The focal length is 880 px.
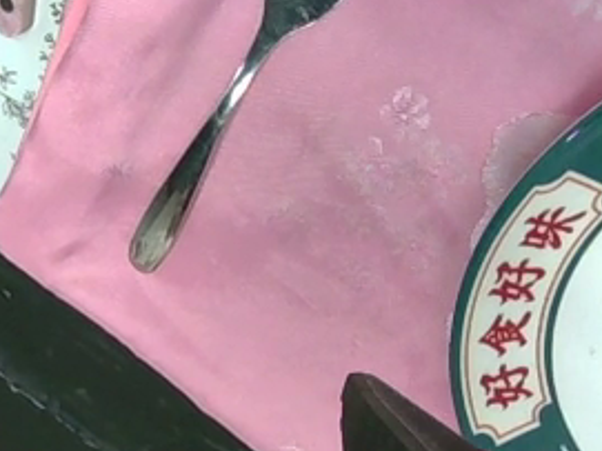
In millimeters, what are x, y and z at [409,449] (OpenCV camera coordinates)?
(13, 28, 108)

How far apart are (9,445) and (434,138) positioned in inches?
10.21

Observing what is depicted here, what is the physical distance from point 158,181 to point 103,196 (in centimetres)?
2.2

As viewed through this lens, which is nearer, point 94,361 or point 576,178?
point 576,178

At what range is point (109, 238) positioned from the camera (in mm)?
308

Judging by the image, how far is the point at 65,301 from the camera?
0.323 metres

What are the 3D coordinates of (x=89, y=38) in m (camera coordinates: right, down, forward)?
(-0.064, -0.057, 0.263)

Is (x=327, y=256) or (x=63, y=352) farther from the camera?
(x=63, y=352)

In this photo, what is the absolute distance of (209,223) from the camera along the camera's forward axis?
0.954ft

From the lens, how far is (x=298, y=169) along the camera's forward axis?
0.270m

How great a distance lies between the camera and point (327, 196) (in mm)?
271

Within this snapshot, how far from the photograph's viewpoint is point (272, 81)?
0.259m

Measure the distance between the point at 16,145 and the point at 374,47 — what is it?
0.141 metres

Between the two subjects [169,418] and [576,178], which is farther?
[169,418]

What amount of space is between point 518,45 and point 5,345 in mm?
247

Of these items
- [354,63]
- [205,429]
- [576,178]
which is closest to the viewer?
[576,178]

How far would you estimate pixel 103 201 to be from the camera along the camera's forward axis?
29.8cm

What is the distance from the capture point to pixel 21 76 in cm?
29.7

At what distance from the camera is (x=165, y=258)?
0.304 metres

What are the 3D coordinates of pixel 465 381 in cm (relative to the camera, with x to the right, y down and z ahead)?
(4.6, 4.5, 25.8)

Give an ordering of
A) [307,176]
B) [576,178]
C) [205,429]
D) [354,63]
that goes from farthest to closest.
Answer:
1. [205,429]
2. [307,176]
3. [354,63]
4. [576,178]

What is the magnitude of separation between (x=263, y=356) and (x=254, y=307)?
1.9 centimetres

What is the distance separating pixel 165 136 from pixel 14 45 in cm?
6.6
